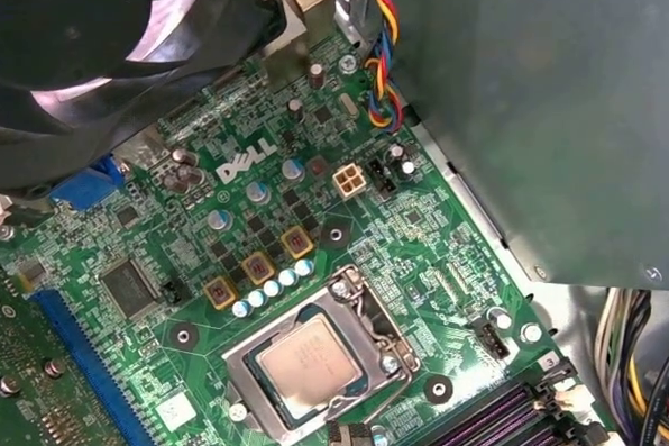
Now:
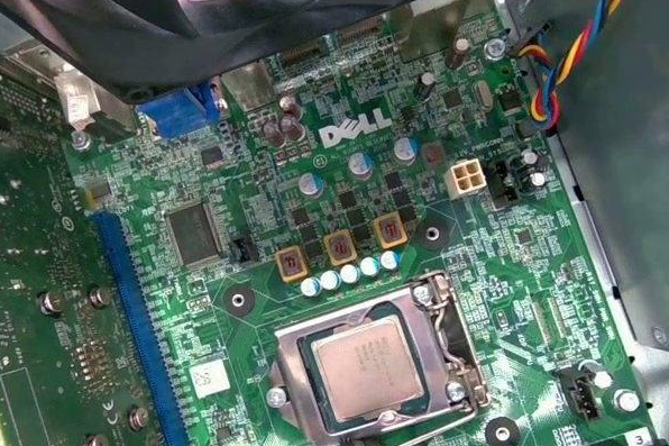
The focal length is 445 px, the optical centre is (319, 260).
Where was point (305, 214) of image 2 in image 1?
[223, 245]
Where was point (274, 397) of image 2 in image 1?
[236, 412]
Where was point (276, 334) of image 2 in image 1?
[223, 357]
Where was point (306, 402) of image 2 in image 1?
[265, 409]
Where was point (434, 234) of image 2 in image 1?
[338, 234]
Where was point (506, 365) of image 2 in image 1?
[427, 330]
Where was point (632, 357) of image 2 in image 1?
[531, 295]
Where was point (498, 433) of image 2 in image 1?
[435, 389]
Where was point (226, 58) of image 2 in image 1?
[107, 141]
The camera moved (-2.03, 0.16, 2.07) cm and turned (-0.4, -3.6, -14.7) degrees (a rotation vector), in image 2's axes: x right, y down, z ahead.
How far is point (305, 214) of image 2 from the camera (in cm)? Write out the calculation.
Match in image 1: (223, 245)
Lens distortion: small
Without the rotation = (223, 245) rotated by (0.4, 3.6, 14.7) degrees = (259, 222)
Shift in x = 259 − 305 = -46 px
Pixels from centre = 259 − 319 = -60 px
Depth = (focal length × move right − pixels from centre × move ahead) ÷ shift = (445 × (-2.03) − (-60) × 2.07) ÷ (-46) = (-903.35 − (-124.2)) ÷ (-46) = -779.15 ÷ (-46) = 16.9 cm
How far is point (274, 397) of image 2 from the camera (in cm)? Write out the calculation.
Match in image 1: (236, 412)
Lens distortion: small
Without the rotation = (236, 412) rotated by (0.4, 3.6, 14.7) degrees = (230, 385)
Shift in x = 230 − 274 = -44 px
Pixels from centre = 230 − 319 = -89 px
Depth = (focal length × move right − pixels from centre × move ahead) ÷ shift = (445 × (-2.03) − (-89) × 2.07) ÷ (-44) = (-903.35 − (-184.23)) ÷ (-44) = -719.12 ÷ (-44) = 16.3 cm
